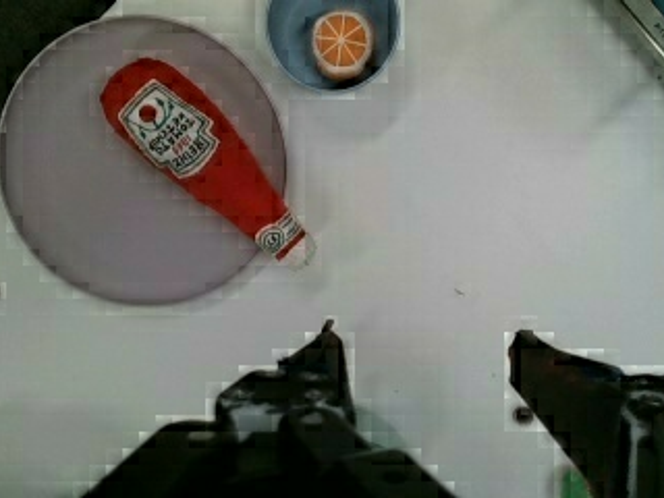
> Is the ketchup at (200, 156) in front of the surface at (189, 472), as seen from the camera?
no
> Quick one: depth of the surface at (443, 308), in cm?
approx. 56.5 cm
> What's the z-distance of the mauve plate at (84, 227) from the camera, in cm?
approx. 52.3 cm
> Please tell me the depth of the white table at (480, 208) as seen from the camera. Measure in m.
approx. 0.567 m
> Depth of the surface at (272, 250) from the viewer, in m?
approx. 0.524 m
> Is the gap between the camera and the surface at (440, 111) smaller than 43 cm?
no
